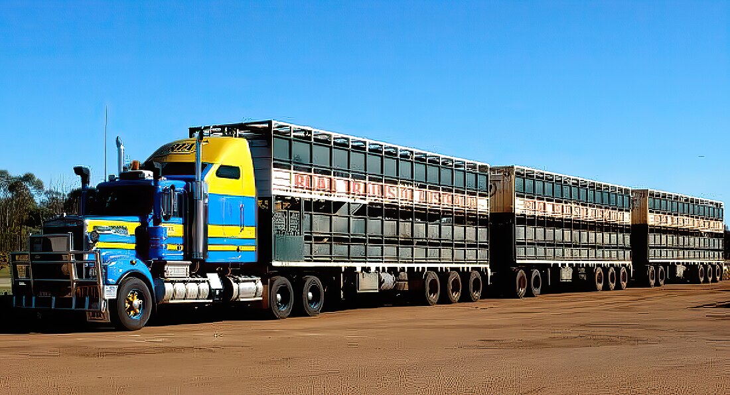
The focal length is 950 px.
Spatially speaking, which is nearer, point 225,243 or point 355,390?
point 355,390

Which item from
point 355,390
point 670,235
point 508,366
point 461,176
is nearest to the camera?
point 355,390

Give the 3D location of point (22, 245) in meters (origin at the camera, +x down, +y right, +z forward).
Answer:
(3.06, -21.96, 60.94)

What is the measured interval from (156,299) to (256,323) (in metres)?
2.68

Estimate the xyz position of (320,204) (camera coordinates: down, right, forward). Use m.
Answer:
(0.18, -1.20, 25.53)

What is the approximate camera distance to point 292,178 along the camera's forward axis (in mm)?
24000

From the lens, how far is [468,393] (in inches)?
410

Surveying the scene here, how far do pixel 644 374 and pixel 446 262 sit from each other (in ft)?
64.8

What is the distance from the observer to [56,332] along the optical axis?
19.6 m

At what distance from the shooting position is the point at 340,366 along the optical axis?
13.0 m

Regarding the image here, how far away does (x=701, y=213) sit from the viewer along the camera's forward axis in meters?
59.0

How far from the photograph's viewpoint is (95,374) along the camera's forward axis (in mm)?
12102

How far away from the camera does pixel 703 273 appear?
188ft

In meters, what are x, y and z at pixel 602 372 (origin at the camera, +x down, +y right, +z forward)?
(2.22, 3.02, 12.09)

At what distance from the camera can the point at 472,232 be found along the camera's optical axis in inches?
1314

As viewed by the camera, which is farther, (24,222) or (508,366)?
(24,222)

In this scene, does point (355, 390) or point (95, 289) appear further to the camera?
point (95, 289)

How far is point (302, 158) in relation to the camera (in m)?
24.4

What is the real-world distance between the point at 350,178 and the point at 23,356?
1338 cm

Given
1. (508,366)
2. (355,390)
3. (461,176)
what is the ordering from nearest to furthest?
(355,390) → (508,366) → (461,176)

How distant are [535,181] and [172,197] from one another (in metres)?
19.9

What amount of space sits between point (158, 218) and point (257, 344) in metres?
5.76

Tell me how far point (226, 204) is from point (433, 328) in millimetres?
5831
